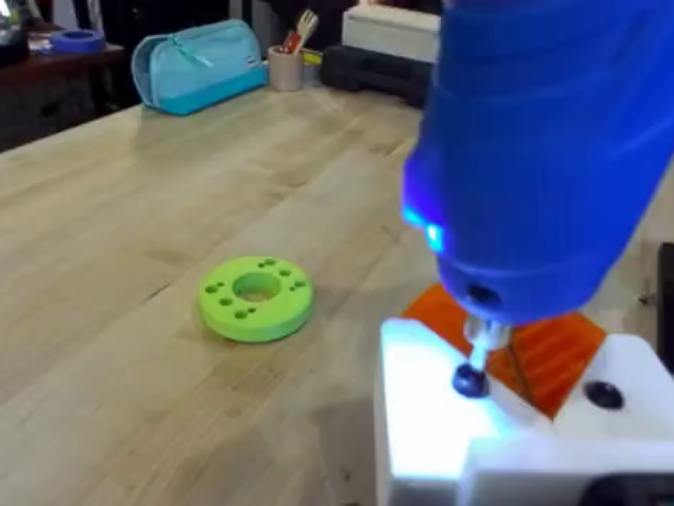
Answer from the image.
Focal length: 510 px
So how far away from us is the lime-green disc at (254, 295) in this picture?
Roughly 0.416m.

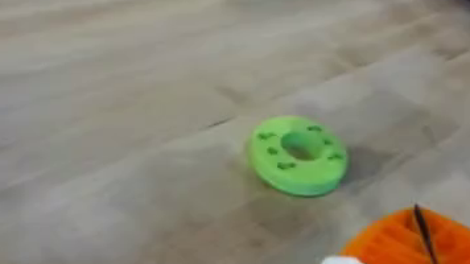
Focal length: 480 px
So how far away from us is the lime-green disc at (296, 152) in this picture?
Roughly 0.444m.

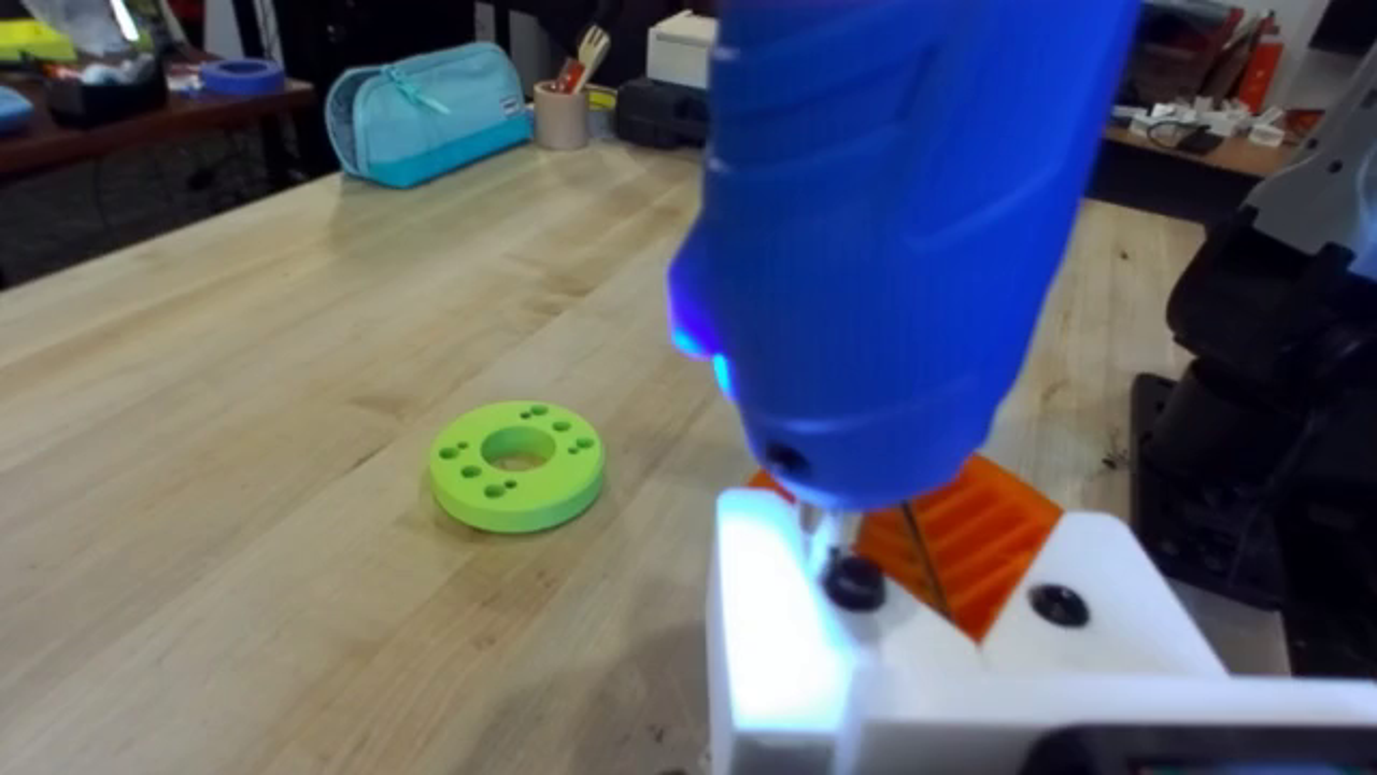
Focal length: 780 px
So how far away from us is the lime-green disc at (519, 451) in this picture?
Roughly 0.419m.

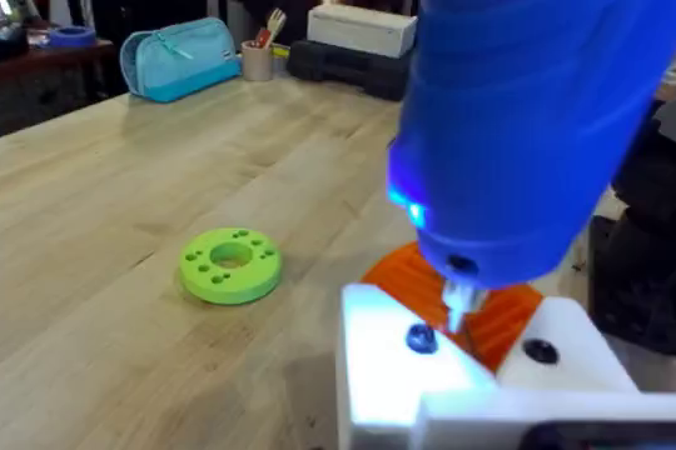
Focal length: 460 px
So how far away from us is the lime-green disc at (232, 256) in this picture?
Roughly 0.419m.

